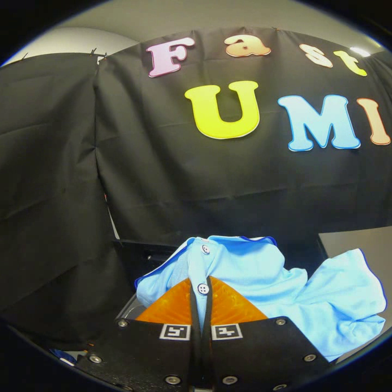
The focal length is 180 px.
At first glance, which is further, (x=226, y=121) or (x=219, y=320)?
(x=226, y=121)

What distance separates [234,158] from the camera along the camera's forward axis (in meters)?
0.716

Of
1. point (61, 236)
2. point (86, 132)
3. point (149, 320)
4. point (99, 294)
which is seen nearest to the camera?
point (149, 320)

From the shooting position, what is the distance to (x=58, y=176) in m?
0.550

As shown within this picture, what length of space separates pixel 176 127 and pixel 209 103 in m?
0.193

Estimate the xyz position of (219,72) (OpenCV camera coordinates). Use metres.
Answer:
(0.096, -0.665, 0.612)

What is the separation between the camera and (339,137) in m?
0.532

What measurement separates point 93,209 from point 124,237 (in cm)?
23.6

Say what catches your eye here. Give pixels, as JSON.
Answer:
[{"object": "light-blue buttoned knit shirt", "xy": [287, 288]}]

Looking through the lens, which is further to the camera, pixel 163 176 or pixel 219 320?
pixel 163 176

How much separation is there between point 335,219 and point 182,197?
750mm

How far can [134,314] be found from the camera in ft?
1.091

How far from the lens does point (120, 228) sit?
0.807 metres

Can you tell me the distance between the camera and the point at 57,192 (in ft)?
1.785

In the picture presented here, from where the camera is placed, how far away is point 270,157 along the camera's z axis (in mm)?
684

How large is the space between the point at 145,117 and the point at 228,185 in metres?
0.520

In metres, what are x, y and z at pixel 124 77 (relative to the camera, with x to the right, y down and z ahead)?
(-0.386, -0.706, 0.644)

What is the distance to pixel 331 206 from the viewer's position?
0.628 m
